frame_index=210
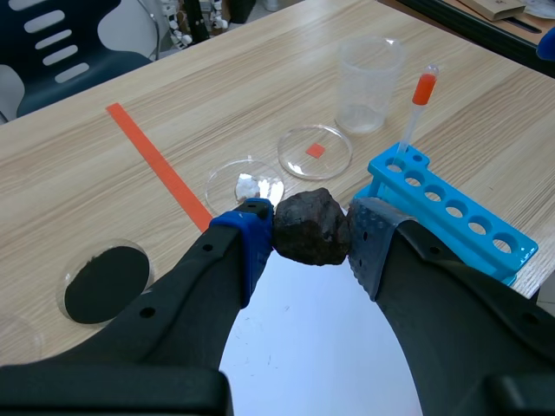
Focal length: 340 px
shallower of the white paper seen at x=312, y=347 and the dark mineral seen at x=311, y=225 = The dark mineral.
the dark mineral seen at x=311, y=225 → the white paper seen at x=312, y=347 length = 19.9 cm.
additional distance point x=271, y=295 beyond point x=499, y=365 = 25.0 cm.
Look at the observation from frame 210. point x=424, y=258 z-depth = 9.7 cm.
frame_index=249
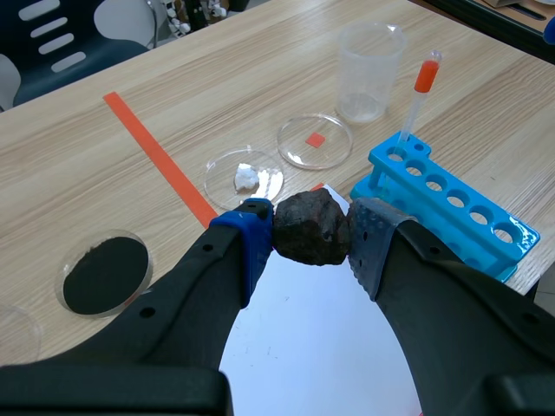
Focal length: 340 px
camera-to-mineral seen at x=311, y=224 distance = 12.9 cm.
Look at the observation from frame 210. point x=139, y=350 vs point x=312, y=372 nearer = Point x=139, y=350.
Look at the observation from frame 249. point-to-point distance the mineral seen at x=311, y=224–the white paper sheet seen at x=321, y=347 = 19.5 cm.
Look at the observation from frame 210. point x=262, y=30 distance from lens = 60.6 cm.
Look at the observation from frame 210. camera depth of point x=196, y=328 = 8.8 cm.
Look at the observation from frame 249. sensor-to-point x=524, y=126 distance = 43.0 cm.
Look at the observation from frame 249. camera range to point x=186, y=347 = 8.1 cm.
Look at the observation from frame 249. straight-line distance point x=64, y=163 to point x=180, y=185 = 15.6 cm.
